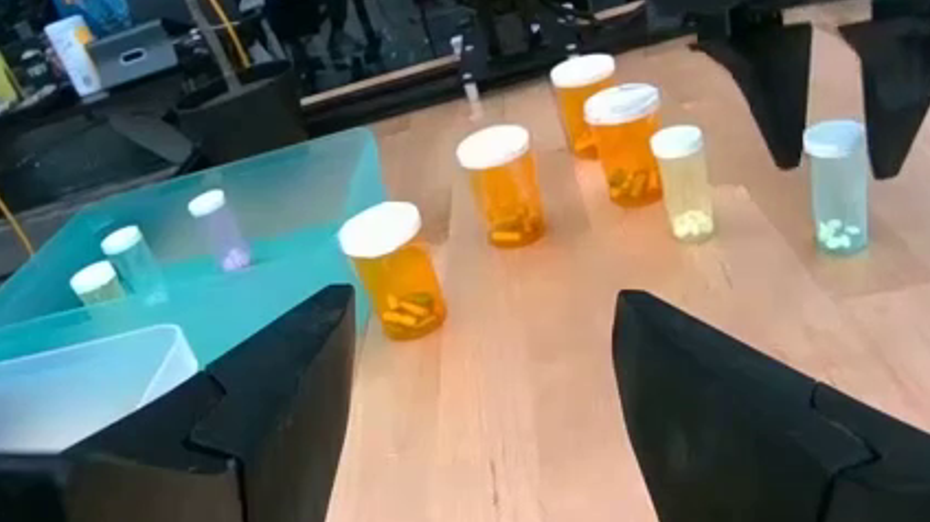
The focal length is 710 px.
Taking its longest dimension, the small pale-green bottle seen at column 834, row 185 measures about 6.4 centimeters.
The estimated depth of the small pale whitish bottle seen at column 676, row 180 from the camera is 37.2 centimeters.
The small pale-green bottle seen at column 834, row 185 appears at a camera distance of 33.0 centimeters.
